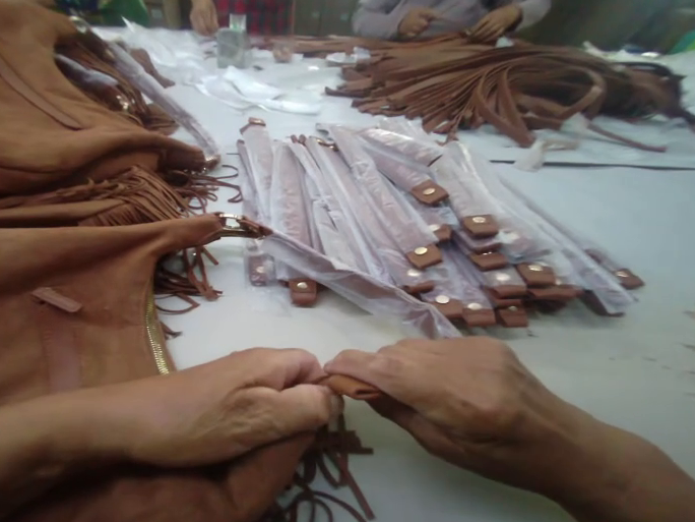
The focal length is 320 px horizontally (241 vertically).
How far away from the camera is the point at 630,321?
1.225 feet

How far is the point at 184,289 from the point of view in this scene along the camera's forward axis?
10.31 inches

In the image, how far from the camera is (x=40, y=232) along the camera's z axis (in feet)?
0.621

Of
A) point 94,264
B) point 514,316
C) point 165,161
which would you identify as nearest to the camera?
point 94,264

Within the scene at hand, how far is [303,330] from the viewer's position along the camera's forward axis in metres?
0.280

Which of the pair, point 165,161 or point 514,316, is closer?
point 514,316

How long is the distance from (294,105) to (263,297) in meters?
0.616

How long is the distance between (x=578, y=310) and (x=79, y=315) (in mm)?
449

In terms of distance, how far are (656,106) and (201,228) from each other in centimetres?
109.4

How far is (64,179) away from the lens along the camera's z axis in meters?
0.238

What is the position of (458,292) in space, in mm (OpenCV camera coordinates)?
(88, 36, 297)

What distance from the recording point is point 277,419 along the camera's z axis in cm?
12.5

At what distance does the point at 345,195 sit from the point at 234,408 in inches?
12.01

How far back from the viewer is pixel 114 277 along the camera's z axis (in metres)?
0.211

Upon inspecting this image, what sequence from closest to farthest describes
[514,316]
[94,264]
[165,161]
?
[94,264]
[514,316]
[165,161]

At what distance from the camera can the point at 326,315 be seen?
11.41 inches

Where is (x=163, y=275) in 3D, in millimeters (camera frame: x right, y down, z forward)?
(-174, 17, 275)

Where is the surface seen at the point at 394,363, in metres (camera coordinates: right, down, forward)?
(0.020, 0.063, 0.154)

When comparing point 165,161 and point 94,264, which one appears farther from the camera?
point 165,161

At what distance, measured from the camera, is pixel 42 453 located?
0.095 m

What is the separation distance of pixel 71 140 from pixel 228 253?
0.642ft

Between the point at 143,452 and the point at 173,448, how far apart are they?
12mm
